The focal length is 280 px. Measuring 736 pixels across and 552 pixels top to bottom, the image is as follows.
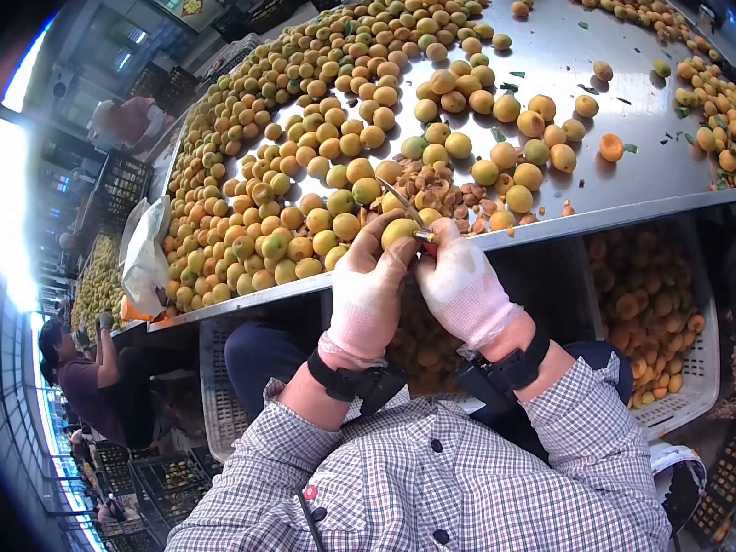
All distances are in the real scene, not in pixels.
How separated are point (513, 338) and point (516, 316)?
0.022 m

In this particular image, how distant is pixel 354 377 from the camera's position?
0.909ft

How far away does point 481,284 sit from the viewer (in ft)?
0.793

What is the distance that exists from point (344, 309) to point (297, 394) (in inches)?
4.18

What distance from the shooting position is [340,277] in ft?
0.900

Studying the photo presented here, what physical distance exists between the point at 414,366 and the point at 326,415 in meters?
0.421

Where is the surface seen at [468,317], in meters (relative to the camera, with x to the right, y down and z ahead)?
(0.090, 0.038, 0.243)

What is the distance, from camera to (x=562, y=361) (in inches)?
8.56

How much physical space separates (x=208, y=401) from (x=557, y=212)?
1.073 m

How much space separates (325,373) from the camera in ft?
0.899

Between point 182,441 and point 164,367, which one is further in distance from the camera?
point 182,441

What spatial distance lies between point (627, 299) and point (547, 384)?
43.0 cm

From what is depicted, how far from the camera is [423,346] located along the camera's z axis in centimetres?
65.3

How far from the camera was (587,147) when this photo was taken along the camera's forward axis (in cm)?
33.6

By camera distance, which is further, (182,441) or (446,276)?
(182,441)

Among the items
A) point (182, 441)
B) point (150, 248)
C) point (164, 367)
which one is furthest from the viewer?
point (182, 441)

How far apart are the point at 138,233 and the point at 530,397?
0.927 metres

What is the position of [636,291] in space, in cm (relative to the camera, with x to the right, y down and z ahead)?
(55.5, 2.7, 38.8)

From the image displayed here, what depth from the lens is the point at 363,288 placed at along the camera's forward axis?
0.260 m

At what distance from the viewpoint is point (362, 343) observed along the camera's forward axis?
0.866 feet

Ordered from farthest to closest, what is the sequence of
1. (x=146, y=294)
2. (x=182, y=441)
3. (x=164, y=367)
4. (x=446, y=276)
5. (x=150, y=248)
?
(x=182, y=441), (x=164, y=367), (x=146, y=294), (x=150, y=248), (x=446, y=276)

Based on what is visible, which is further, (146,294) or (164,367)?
(164,367)

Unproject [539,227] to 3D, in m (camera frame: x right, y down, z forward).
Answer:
(0.223, -0.066, 0.318)
